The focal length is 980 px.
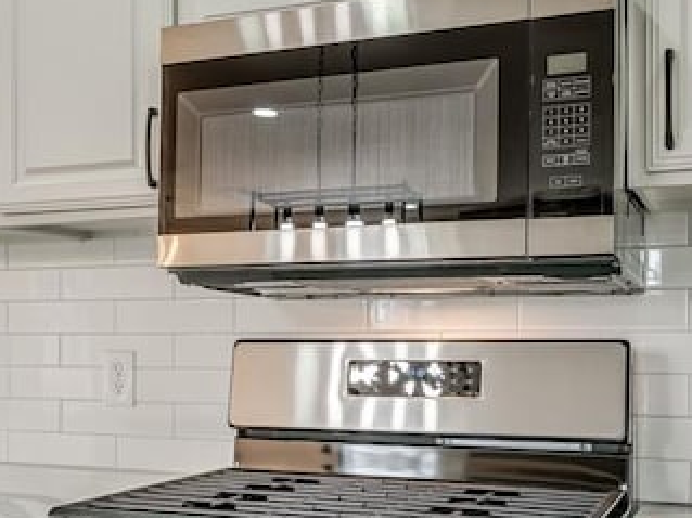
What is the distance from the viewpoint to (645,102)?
1.53 meters

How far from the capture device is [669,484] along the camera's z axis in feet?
5.72

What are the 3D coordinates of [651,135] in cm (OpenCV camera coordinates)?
(46, -19, 152)

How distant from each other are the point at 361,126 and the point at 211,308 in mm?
667

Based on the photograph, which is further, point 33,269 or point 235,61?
point 33,269

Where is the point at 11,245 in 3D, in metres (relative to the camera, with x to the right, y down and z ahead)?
(-0.78, -0.03, 2.32)

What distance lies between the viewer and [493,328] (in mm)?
1871

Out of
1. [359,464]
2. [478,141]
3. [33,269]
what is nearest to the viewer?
[478,141]

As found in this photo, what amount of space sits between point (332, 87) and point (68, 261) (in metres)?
0.91

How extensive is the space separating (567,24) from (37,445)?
1498 millimetres

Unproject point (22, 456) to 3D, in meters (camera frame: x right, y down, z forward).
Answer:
(-0.75, 0.46, 2.25)

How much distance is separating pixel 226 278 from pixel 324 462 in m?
0.41

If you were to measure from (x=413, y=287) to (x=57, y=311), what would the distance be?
0.89 metres

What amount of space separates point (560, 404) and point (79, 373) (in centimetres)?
110

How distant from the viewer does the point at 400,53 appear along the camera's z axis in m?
1.59

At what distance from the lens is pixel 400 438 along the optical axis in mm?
1808

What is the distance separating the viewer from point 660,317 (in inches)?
69.9

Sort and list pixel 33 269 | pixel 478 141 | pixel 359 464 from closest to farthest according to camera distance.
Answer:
pixel 478 141
pixel 359 464
pixel 33 269

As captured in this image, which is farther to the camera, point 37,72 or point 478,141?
point 37,72

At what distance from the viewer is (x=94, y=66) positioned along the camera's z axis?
6.21 feet

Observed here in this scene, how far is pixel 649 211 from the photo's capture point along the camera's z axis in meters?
1.77

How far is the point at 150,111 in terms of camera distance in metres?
1.83
